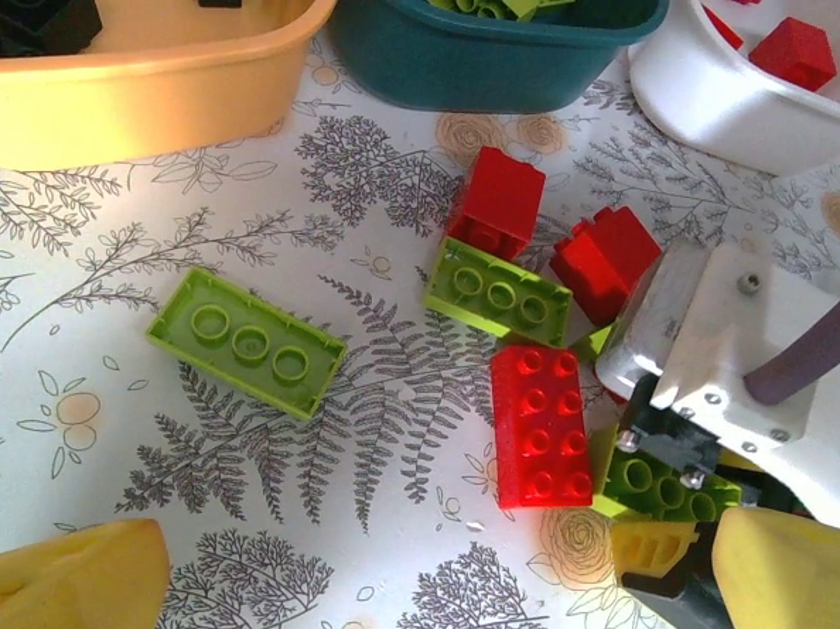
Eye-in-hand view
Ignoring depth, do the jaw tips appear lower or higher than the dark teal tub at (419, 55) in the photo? Lower.
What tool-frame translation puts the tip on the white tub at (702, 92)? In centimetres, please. Right by 14.0 centimetres; up by 6.4 centimetres; forward by 24.5 centimetres.
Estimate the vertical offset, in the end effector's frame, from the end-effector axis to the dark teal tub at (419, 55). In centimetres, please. Up by 7.9 centimetres.
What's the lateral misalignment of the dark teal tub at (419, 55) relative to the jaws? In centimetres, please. Left by 0.7 centimetres.
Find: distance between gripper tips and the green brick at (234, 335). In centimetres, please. 13.1 centimetres.
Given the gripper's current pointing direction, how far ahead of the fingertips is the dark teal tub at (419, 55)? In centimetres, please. 19.2 centimetres.
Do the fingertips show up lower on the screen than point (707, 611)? No.
